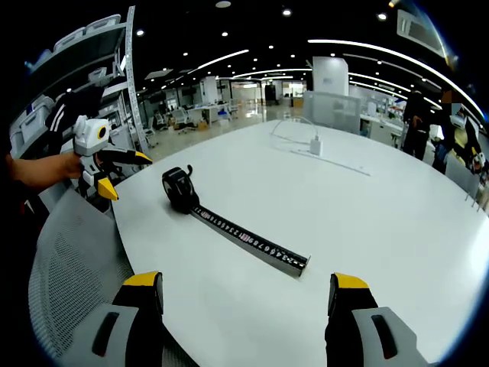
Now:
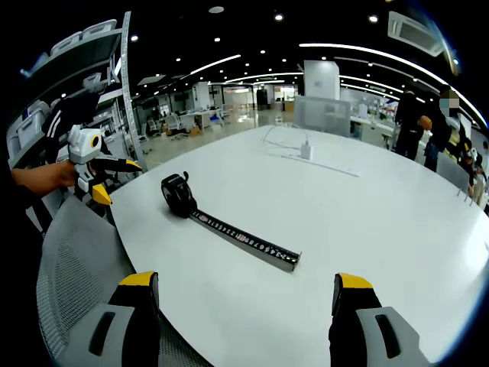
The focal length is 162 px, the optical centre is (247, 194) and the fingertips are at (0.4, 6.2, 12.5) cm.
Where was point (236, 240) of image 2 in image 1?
[239, 240]
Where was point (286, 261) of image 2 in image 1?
[292, 265]
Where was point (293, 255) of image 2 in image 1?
[301, 260]
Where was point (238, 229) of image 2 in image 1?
[242, 228]
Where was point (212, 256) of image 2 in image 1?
[213, 255]
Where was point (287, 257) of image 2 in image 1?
[294, 261]
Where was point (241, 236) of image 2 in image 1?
[245, 236]
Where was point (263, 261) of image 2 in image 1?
[268, 264]
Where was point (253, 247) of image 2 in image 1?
[257, 248]
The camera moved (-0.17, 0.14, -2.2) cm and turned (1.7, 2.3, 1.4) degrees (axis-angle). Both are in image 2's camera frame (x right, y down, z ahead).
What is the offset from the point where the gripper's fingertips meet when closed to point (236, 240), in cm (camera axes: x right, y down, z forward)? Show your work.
In image 1: (239, 240)
Lens distortion: small
Corrected for the turn = (239, 240) rotated by (-1.7, -2.3, -1.4) degrees = (234, 246)
Disparity in y = 246 - 240 = 6 px, too small to triangulate
Estimated depth ≈ 26.8 cm
Right of the camera ≈ -1.8 cm
Down from the camera ≈ 7.9 cm
Offset = (right, down, depth) - fingertips = (-1.8, 7.9, 26.8) - (0.4, 6.2, 12.5) = (-2.2, 1.7, 14.3) cm
Is that point where the fingertips would close? no
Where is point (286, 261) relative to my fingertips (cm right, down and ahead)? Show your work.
In image 1: (292, 265)
Lens distortion: small
Corrected for the turn = (292, 265) rotated by (-1.7, -2.3, -1.4) degrees = (287, 269)
Disparity in y = 269 - 261 = 8 px, too small to triangulate
Estimated depth ≈ 22.2 cm
Right of the camera ≈ 5.8 cm
Down from the camera ≈ 10.0 cm
Offset = (right, down, depth) - fingertips = (5.8, 10.0, 22.2) - (0.4, 6.2, 12.5) = (5.4, 3.8, 9.7) cm
Is that point where the fingertips would close? no
